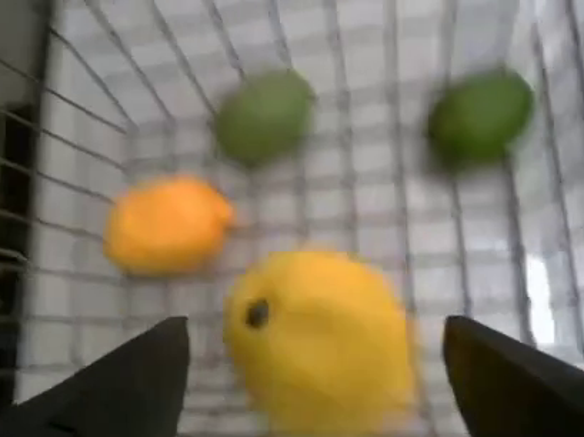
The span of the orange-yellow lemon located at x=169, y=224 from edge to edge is 65 mm.
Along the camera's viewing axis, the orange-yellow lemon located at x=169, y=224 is 227 mm out.
